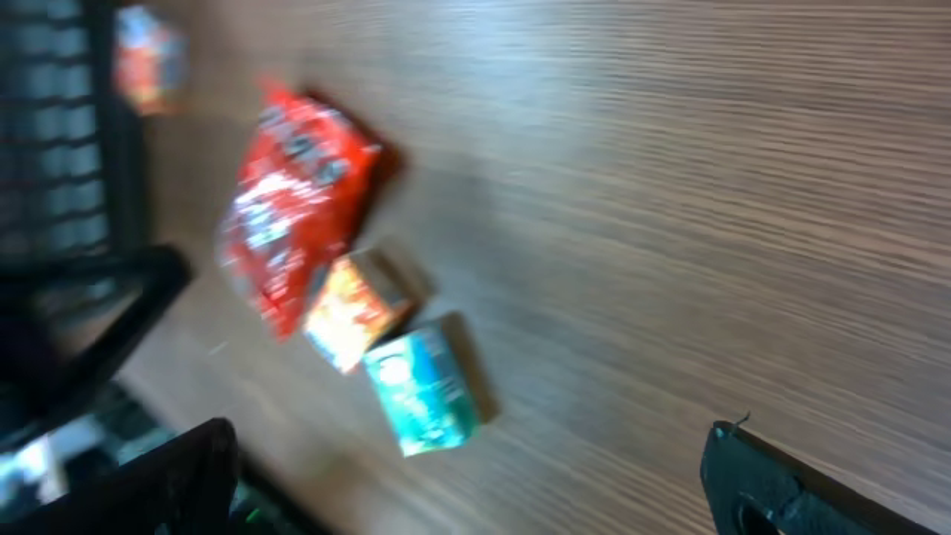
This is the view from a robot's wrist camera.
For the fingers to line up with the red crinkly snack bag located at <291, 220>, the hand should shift 5 inches left.
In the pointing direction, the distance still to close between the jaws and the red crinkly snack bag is 9 inches.
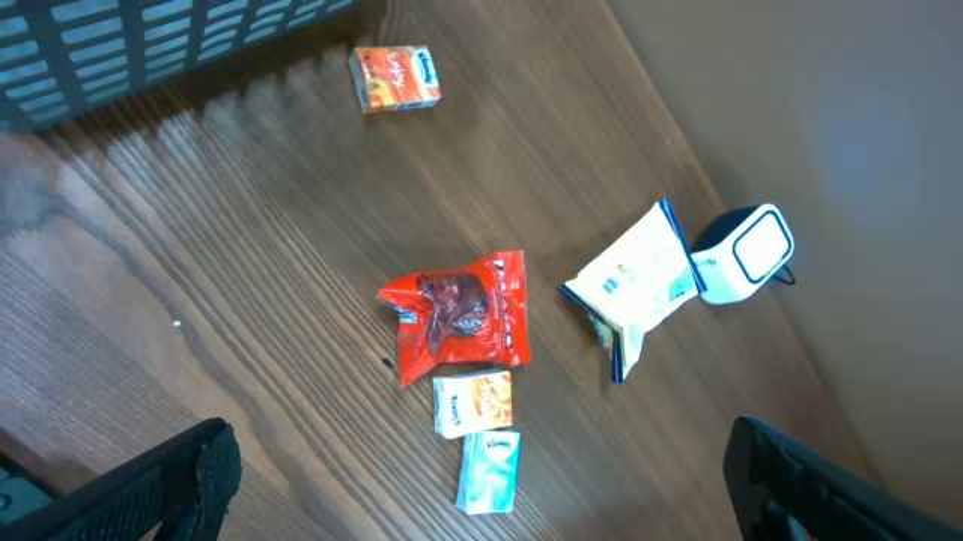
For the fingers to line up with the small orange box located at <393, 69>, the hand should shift 3 inches left.
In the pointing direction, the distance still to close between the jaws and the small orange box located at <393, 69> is 16 inches.
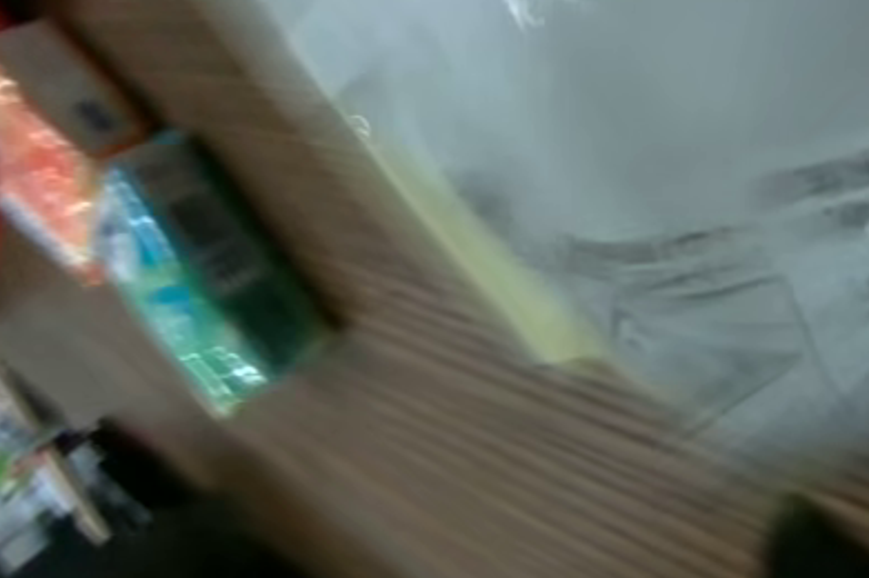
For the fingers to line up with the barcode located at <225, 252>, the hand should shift 3 inches left.
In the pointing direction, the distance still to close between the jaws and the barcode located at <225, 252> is 4 inches.
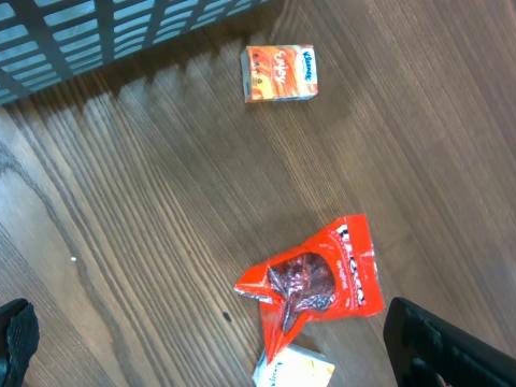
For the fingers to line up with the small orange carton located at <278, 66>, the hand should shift 3 inches right.
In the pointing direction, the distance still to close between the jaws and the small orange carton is 12 inches.
